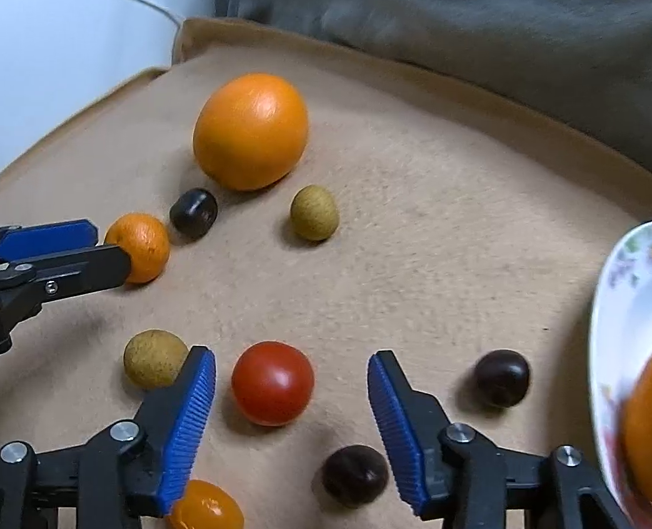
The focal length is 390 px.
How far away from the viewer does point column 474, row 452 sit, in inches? approx. 2.7 in
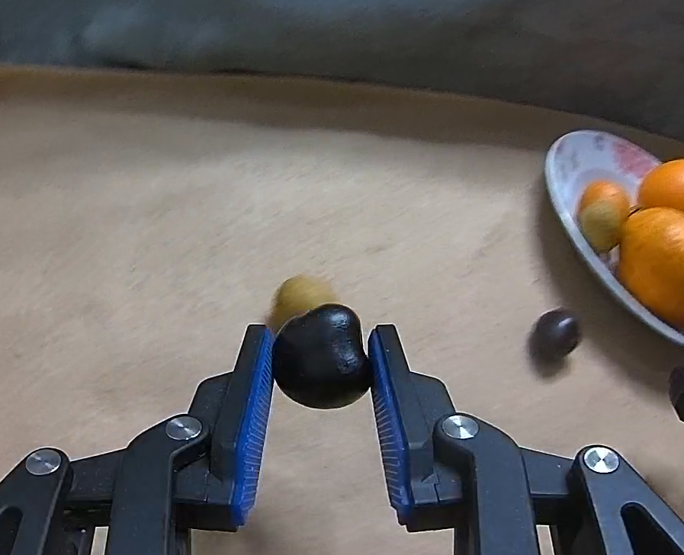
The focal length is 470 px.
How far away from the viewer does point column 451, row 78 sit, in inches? approx. 10.8 in
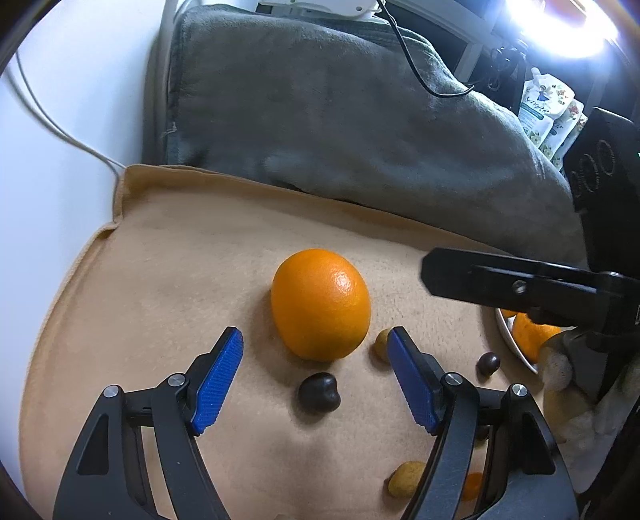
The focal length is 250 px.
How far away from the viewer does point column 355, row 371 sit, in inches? approx. 6.6 in
